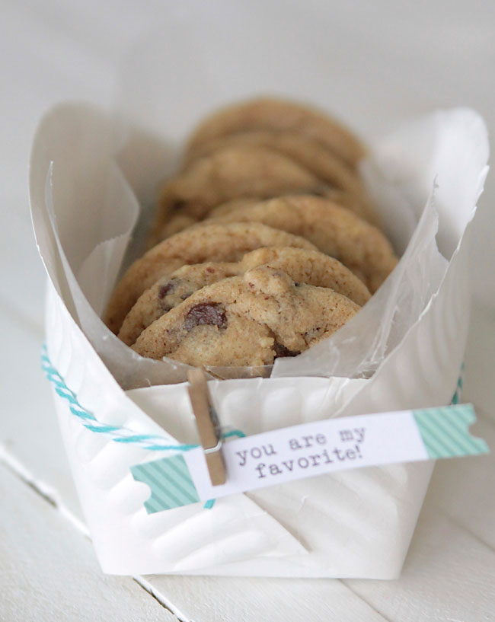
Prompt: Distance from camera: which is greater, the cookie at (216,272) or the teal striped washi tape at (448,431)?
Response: the cookie

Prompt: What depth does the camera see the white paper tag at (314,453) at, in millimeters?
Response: 276 mm

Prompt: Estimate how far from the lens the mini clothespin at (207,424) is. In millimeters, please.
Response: 276 mm

